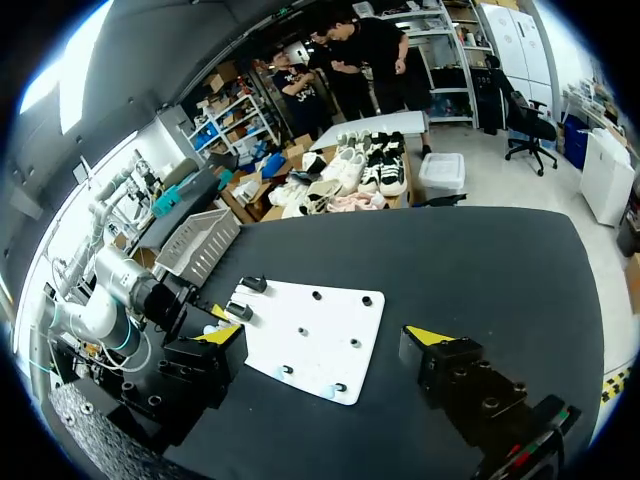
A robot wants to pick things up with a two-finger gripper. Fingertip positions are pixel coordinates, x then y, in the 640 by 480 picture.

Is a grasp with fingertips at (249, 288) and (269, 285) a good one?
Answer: No

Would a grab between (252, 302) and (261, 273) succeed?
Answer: Yes

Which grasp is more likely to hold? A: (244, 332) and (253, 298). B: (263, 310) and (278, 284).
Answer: A

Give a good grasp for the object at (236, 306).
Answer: [[241, 326], [249, 303]]

